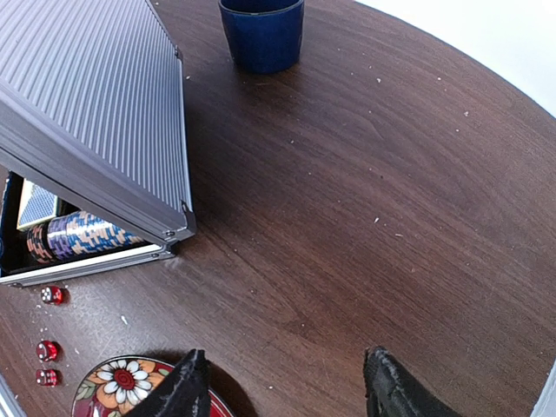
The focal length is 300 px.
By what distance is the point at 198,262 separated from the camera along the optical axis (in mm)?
233

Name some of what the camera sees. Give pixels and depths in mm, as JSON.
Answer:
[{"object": "dark blue mug", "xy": [261, 30], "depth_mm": 251}]

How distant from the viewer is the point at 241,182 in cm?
26.0

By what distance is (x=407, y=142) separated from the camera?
27.2cm

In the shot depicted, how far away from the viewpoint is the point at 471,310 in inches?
8.15

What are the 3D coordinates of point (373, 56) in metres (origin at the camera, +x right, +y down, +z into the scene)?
(0.113, -0.188, 0.324)

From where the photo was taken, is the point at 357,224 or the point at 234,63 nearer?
the point at 357,224

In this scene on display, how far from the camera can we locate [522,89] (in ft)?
1.005

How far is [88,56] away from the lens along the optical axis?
113 millimetres

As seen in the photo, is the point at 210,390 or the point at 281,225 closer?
the point at 210,390

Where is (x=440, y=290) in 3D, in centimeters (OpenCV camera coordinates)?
(13.3, 7.0, 21.6)

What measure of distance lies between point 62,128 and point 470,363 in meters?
0.310

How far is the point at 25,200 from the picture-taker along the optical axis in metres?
0.231

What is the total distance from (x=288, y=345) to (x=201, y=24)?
42.0cm

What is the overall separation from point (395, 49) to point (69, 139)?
1.237 ft

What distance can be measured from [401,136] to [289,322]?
0.673ft

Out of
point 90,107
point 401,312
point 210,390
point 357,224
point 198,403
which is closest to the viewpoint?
point 198,403

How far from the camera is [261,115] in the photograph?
0.288 meters
